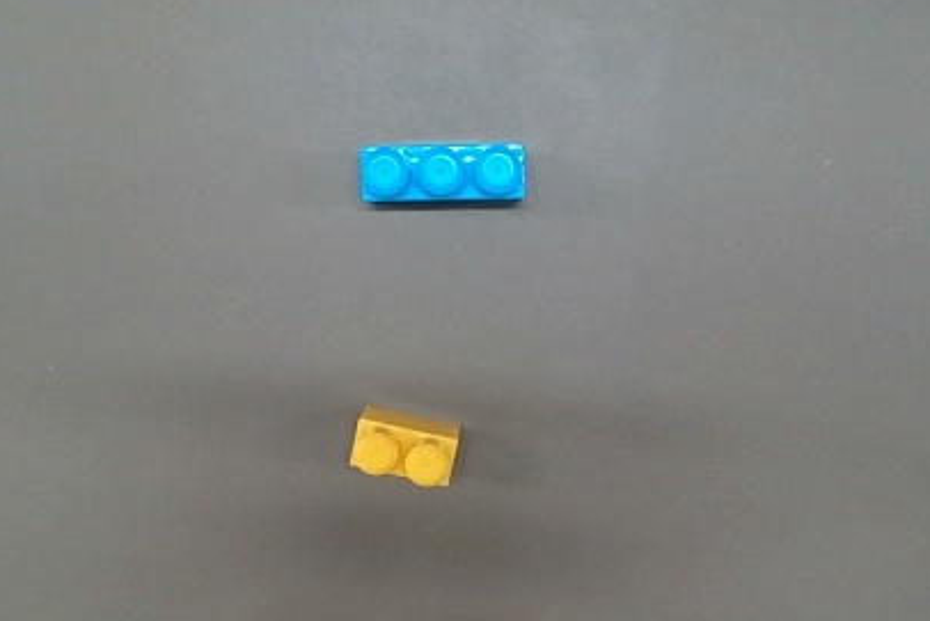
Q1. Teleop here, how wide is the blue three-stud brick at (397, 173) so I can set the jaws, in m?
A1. Approximately 0.032 metres

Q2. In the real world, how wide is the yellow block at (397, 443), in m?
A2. Approximately 0.039 metres

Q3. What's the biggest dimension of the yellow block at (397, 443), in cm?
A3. Approximately 6.1 centimetres

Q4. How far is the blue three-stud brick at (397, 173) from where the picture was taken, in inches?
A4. Approximately 19.5 inches

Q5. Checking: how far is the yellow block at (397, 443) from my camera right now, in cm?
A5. Approximately 54.1 centimetres

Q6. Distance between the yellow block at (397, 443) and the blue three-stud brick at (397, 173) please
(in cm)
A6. Approximately 16.0 centimetres

